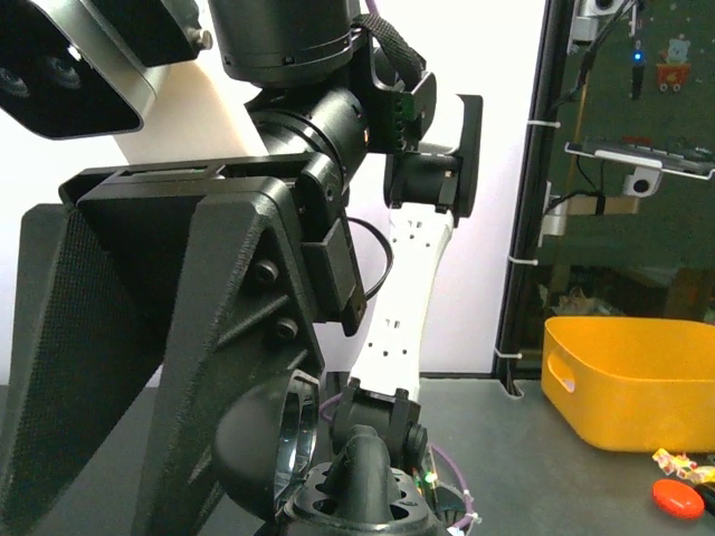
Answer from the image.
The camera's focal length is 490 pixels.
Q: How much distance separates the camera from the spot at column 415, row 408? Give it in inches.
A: Maybe 17.6 inches.
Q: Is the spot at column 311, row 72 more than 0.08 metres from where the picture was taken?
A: yes
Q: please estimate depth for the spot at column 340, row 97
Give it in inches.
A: About 8.3 inches from the camera.
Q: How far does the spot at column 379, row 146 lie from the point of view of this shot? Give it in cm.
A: It's roughly 25.5 centimetres from the lens.
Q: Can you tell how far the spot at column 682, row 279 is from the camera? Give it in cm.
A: Looks like 264.4 centimetres.
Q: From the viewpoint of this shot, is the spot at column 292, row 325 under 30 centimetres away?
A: yes
